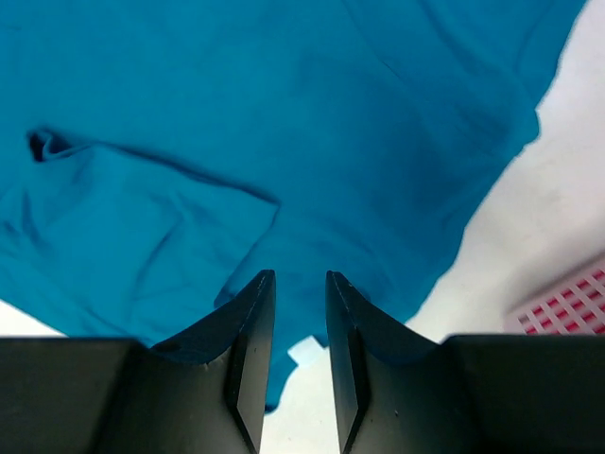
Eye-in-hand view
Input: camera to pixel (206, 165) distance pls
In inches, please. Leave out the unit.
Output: 8.5
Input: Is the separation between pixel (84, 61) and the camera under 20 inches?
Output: Yes
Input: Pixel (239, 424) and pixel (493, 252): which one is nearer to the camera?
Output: pixel (239, 424)
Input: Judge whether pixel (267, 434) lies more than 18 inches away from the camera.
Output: No
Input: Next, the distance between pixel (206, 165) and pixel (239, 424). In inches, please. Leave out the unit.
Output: 6.6
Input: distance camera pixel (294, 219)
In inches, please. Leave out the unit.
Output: 9.2
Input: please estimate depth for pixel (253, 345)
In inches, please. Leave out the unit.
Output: 3.4
